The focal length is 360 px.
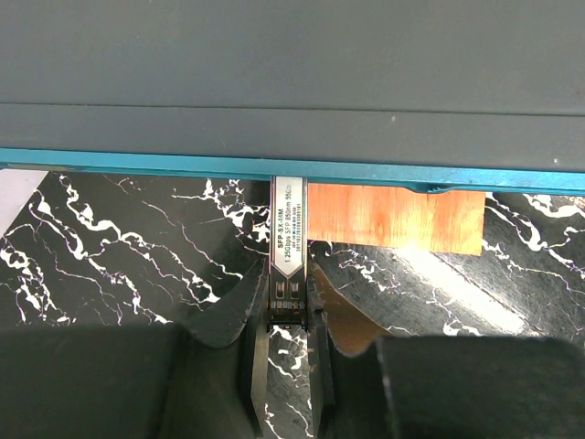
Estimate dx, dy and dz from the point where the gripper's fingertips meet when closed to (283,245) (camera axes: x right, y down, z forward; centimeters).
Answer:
(-0.2, -1.1, -2.5)

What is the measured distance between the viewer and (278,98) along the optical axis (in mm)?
110

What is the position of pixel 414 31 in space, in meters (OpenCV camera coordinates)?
(0.036, -0.057, 0.104)

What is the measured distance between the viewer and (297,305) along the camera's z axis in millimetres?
124

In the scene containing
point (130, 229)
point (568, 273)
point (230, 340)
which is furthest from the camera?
point (130, 229)

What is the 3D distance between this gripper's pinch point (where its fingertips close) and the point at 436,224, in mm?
283

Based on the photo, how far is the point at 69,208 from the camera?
17.69 inches

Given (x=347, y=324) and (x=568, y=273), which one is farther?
(x=568, y=273)

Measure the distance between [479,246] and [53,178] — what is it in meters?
0.521

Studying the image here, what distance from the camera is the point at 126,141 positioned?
0.117 metres

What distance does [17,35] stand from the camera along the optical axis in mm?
121

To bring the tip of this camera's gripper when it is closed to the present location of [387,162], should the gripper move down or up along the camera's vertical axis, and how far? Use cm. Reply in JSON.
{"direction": "up", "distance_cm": 3.7}

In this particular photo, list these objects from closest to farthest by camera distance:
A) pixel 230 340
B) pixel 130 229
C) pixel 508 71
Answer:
pixel 230 340 → pixel 508 71 → pixel 130 229

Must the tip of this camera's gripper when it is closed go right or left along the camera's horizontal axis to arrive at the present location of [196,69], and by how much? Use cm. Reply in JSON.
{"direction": "left", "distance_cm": 2.9}

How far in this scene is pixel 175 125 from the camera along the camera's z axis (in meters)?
0.114

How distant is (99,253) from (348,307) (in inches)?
17.08

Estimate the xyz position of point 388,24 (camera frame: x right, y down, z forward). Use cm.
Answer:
(2.8, -5.9, 10.5)

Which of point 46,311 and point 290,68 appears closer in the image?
point 290,68

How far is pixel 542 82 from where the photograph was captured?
0.328 ft

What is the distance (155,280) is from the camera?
16.95 inches

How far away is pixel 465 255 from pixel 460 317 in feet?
0.224

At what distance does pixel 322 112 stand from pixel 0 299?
53.6cm

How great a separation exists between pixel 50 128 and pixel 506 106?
14.5 cm

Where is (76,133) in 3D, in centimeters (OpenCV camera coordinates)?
(-7.3, -3.0, 11.9)

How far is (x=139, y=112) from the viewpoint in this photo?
0.380 feet

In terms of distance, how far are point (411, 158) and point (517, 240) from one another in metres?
0.350

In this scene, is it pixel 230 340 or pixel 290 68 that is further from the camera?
pixel 290 68
